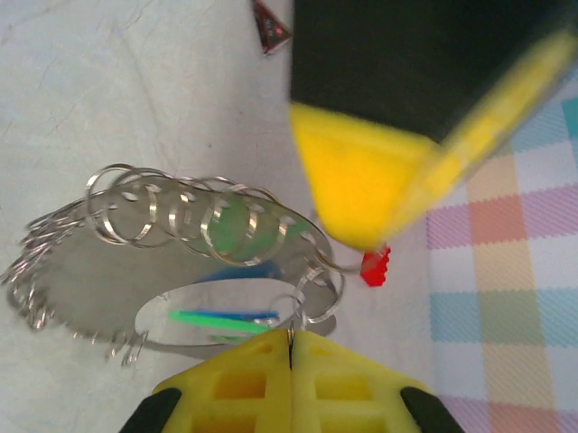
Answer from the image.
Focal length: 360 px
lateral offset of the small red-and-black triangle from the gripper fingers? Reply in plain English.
That's 16 mm left.
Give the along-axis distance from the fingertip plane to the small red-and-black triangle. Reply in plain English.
About 388 mm.
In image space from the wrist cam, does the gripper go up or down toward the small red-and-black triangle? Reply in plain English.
Up, toward the small red-and-black triangle.
